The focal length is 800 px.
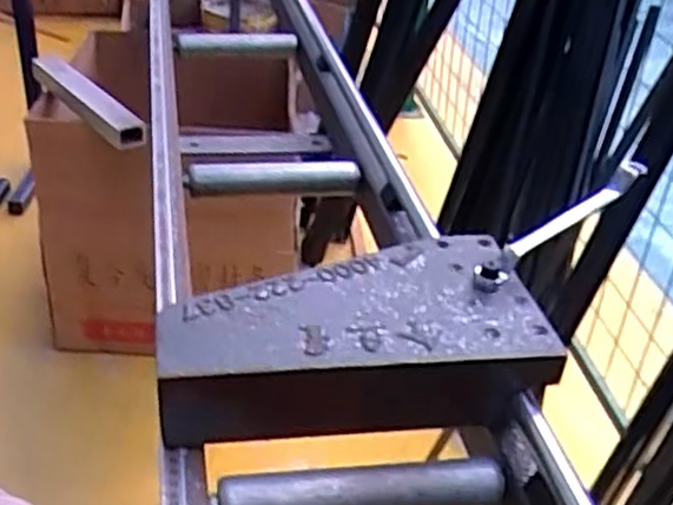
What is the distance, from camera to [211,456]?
0.54m

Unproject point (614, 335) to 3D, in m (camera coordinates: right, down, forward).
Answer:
(0.499, 0.151, 1.502)

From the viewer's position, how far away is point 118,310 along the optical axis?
1.56m

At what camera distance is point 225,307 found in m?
0.57

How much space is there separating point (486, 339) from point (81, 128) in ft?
3.11

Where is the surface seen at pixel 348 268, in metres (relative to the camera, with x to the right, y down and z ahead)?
(0.008, 0.012, 0.620)

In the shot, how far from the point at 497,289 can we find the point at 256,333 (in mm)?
186

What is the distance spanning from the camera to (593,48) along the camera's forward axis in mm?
1477

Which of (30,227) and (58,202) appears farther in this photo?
(30,227)

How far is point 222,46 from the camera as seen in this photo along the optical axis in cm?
119.1

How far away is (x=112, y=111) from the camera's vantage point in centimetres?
129.5

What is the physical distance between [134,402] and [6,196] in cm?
67.0

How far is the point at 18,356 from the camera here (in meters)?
1.95

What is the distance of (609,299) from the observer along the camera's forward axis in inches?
59.83

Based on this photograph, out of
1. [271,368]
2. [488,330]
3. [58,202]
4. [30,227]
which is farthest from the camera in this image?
[30,227]

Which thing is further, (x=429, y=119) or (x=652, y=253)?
(x=429, y=119)

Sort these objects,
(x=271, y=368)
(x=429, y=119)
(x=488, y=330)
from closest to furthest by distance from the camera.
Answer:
1. (x=271, y=368)
2. (x=488, y=330)
3. (x=429, y=119)

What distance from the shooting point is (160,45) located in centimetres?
114.7

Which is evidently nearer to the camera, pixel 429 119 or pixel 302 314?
pixel 302 314

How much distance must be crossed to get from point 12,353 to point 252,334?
1.61 metres

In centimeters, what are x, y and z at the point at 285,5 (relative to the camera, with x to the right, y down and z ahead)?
(-9.2, -43.8, 143.8)

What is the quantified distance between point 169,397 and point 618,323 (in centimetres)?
119.7

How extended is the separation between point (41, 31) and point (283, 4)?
1.33 m
